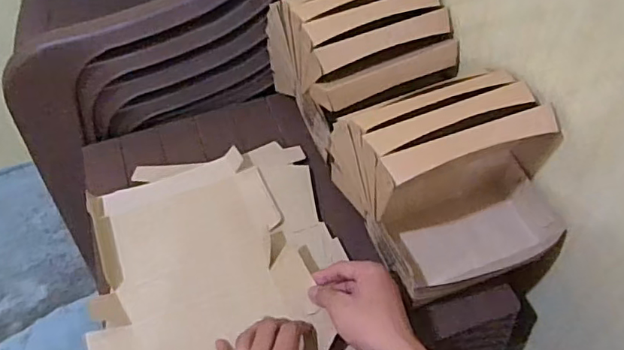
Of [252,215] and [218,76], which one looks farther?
[218,76]

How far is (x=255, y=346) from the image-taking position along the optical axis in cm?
52.0

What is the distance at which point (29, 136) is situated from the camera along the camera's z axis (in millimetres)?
821

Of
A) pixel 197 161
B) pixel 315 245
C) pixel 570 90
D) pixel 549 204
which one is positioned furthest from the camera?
pixel 197 161

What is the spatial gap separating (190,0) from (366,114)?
1.116 ft

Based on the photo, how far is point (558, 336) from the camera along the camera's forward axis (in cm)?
67.1

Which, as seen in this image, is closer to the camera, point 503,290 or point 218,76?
point 503,290

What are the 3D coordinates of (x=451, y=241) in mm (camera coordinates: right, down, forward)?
(161, 77, 631)

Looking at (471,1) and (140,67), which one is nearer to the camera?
(471,1)

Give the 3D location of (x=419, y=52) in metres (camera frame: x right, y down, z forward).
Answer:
(0.133, -0.152, 0.680)

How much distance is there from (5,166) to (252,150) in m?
1.05

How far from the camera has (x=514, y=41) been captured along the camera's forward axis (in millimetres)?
578

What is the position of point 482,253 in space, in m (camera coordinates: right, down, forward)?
(0.192, 0.089, 0.617)

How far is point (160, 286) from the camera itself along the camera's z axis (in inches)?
24.75

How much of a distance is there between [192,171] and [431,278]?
1.108 ft

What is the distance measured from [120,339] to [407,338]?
0.31 m

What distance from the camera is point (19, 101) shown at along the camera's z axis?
77.8 cm

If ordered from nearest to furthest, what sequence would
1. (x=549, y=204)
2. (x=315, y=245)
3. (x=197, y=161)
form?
(x=549, y=204) < (x=315, y=245) < (x=197, y=161)

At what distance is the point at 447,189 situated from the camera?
64.1 centimetres

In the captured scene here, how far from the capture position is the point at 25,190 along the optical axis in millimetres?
1506

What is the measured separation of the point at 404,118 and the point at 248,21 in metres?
0.34

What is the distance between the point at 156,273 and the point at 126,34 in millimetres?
337

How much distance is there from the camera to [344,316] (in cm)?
51.2
